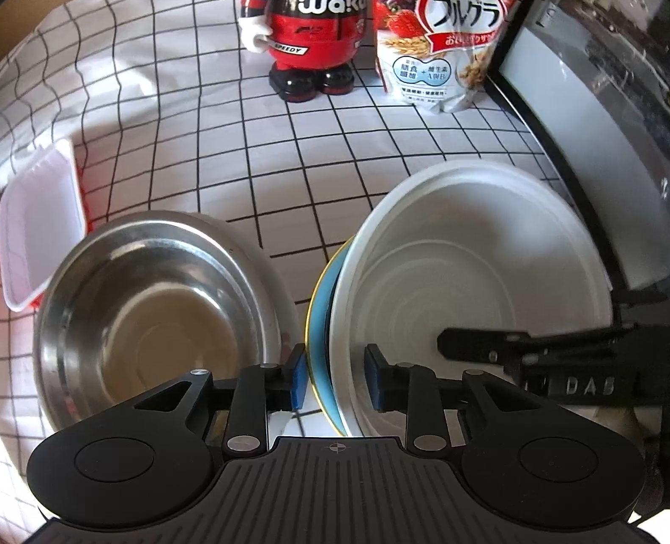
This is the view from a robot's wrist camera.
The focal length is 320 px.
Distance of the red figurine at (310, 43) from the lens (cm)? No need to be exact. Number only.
23
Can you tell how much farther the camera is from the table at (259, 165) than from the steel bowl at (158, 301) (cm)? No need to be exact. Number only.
7
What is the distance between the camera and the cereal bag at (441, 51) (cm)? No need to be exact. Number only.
24
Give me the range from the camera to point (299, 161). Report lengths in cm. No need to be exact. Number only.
28
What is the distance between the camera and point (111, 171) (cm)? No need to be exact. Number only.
26
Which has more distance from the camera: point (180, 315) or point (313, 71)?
point (313, 71)
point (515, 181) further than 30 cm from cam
no
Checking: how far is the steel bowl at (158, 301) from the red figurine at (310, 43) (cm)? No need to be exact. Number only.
25
